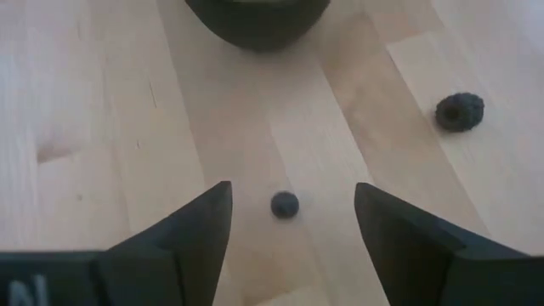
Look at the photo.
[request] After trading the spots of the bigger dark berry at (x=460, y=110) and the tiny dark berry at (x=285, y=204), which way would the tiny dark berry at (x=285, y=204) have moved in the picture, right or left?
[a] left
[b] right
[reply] [b] right
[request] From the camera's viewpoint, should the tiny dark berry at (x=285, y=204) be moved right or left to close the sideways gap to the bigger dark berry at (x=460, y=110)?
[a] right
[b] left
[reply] [a] right
